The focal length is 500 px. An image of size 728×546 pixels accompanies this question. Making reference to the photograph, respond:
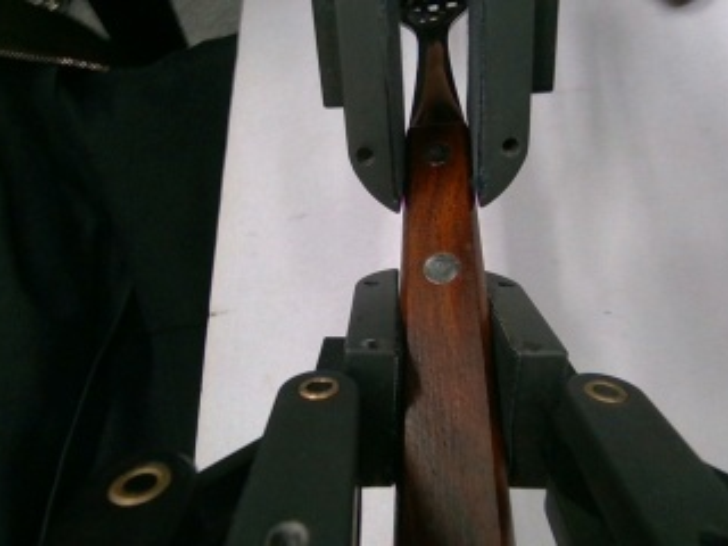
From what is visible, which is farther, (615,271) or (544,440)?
(615,271)

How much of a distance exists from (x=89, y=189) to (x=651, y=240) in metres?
0.260

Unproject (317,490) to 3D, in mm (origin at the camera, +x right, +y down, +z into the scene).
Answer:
(-5, 22, 49)

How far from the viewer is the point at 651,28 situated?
0.175 meters

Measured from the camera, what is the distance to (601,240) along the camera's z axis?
0.156m

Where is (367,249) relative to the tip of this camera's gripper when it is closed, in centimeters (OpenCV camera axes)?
(-1.2, -1.7, 5.9)

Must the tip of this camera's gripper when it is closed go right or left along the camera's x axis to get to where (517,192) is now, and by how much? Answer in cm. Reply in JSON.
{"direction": "right", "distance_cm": 3.9}

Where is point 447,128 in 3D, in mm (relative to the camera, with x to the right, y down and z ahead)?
(16, -27, 92)

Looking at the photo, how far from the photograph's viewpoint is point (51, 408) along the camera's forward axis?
0.226 m

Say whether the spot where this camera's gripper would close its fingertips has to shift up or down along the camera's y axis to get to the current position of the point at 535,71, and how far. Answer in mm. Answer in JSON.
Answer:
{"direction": "up", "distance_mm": 42}

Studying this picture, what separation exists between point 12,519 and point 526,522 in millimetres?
215

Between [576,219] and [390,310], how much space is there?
0.108 metres

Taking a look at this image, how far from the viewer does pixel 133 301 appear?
255 millimetres

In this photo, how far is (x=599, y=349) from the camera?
0.479ft

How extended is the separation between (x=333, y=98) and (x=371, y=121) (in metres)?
0.010

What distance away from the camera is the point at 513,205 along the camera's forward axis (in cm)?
16.5

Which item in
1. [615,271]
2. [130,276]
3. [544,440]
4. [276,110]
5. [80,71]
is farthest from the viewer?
[80,71]

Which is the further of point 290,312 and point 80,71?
point 80,71

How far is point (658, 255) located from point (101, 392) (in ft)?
0.798

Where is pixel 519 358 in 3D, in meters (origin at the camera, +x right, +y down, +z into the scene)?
(0.021, 0.011, 0.065)

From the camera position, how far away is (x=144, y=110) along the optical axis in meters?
0.268

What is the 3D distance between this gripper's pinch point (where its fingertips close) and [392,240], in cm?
6.1

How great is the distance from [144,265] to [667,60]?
245 mm

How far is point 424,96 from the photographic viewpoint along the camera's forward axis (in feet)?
0.319

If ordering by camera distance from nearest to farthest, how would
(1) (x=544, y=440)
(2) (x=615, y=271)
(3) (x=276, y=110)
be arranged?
(1) (x=544, y=440) → (2) (x=615, y=271) → (3) (x=276, y=110)

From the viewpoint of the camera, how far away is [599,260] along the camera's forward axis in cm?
15.4

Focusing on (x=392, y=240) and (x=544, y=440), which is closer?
(x=544, y=440)
